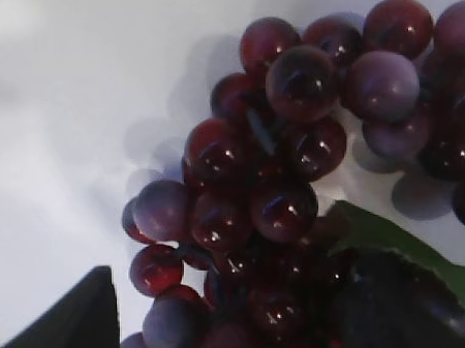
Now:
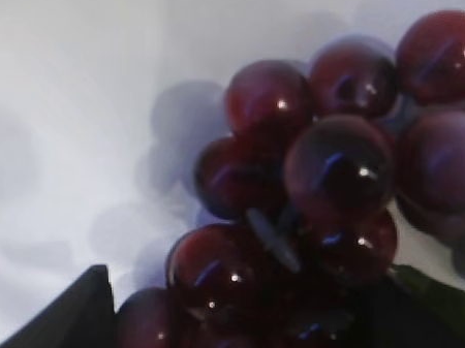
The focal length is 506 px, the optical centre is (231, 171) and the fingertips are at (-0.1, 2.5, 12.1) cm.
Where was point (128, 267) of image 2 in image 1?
[153, 165]
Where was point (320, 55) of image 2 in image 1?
[313, 22]
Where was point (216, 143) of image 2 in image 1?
[231, 76]
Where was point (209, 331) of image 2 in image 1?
[205, 201]
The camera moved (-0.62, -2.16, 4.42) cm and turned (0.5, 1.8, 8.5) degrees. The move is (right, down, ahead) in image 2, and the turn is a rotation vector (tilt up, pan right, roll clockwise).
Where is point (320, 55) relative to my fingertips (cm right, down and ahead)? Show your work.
Same point in image 1: (313, 22)
Lens distortion: small
With the camera's turn undone = (313, 22) rotated by (-0.5, -1.8, -8.5) degrees = (274, 18)
Shift in x = 274 - 320 = -46 px
Pixels from centre = 274 - 231 = 43 px
Depth = (focal length × move right - pixels from centre × move ahead) / shift = (506 × (-0.62) - 43 × 4.42) / (-46) = (-313.72 - 190.06) / (-46) = -503.78 / (-46) = 11.0 cm
Right of the camera = (x - centre x) × depth / focal length = (320 - 231) × 11.0 / 506 = 1.9 cm
Down from the camera = (y - centre y) × depth / focal length = (55 - 171) × 11.0 / 506 = -2.5 cm
From the fingertips = (right, down, depth) - fingertips = (1.9, -2.5, 11.0) - (-0.1, 2.5, 12.1) = (2.0, -5.0, -1.1) cm
Is that point where the fingertips would close? no
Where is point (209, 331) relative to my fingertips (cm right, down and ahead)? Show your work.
Same point in image 1: (205, 201)
Lens distortion: small
With the camera's turn undone = (205, 201) rotated by (-0.5, -1.8, -8.5) degrees = (194, 210)
Shift in y = 210 - 331 = -121 px
Pixels from centre = 210 - 171 = 39 px
Depth = (focal length × move down - pixels from centre × move ahead) / shift = (506 × (-2.16) - 39 × 4.42) / (-121) = (-1092.96 - 172.38) / (-121) = -1265.34 / (-121) = 10.5 cm
Right of the camera = (x - centre x) × depth / focal length = (209 - 231) × 10.5 / 506 = -0.5 cm
Down from the camera = (y - centre y) × depth / focal length = (331 - 171) × 10.5 / 506 = 3.3 cm
From the fingertips = (right, down, depth) - fingertips = (-0.5, 3.3, 10.5) - (-0.1, 2.5, 12.1) = (-0.4, 0.8, -1.6) cm
Is that point where the fingertips would close? yes
